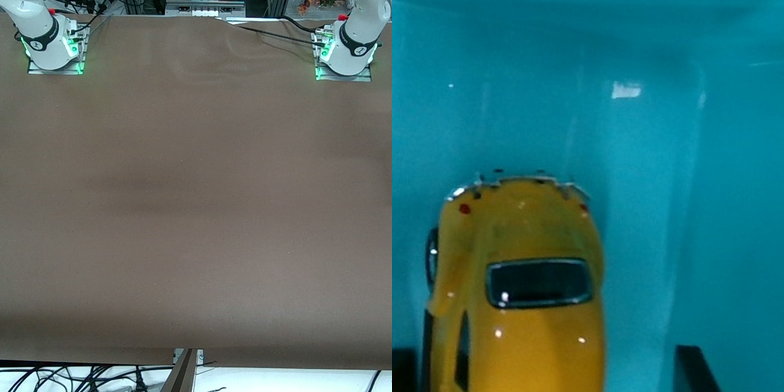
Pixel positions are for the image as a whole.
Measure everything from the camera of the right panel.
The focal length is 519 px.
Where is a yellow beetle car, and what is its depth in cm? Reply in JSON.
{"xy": [512, 328], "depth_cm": 10.7}
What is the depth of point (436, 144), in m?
0.138
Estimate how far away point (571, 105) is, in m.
0.151
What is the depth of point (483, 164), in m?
0.144
